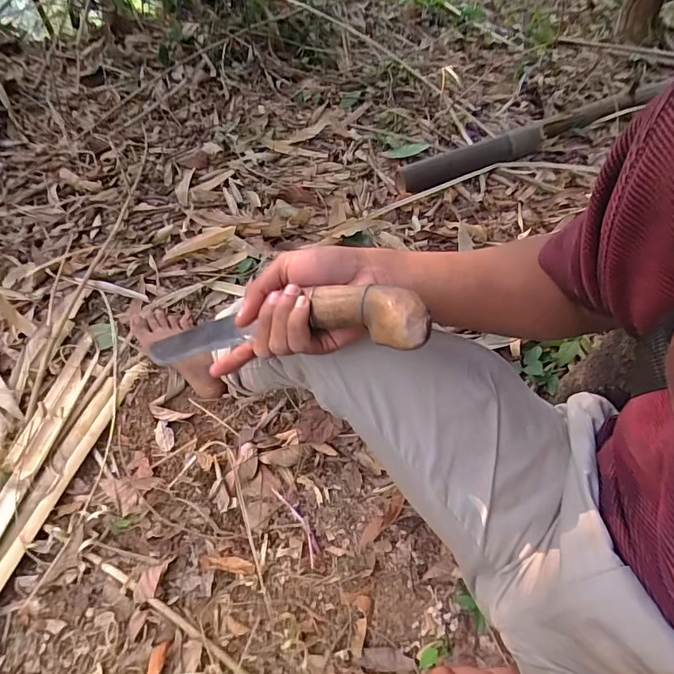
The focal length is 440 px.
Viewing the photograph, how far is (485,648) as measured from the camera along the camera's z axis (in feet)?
1.69

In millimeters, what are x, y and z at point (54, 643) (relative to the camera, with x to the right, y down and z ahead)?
(-336, 364, 522)

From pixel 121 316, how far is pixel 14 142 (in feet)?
2.74

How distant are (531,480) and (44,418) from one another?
0.70 metres

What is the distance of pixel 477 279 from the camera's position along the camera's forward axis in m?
0.38

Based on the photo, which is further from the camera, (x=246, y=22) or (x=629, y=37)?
(x=629, y=37)

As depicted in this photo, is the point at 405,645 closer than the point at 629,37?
Yes

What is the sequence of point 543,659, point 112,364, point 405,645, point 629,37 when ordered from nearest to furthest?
point 543,659 < point 405,645 < point 112,364 < point 629,37

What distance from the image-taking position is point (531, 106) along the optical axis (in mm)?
1441

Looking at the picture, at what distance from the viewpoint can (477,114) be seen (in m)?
1.41

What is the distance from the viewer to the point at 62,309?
86.4cm

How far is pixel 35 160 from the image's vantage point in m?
1.23

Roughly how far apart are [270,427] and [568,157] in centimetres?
112.5

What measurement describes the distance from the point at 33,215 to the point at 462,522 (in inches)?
47.40

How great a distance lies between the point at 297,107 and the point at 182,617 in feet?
4.78

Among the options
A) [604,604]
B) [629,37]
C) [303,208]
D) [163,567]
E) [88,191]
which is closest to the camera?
[604,604]

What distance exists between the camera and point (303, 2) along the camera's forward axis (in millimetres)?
1682

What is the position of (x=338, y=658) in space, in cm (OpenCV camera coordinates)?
(0.2, 37.6, 51.4)

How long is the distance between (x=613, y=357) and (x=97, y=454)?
737 mm

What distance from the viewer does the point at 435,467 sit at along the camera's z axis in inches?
16.62

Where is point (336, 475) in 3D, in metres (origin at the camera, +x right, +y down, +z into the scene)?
(-0.002, 0.212, 0.669)

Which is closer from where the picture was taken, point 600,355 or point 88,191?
point 600,355

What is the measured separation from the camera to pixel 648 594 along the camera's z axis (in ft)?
1.02
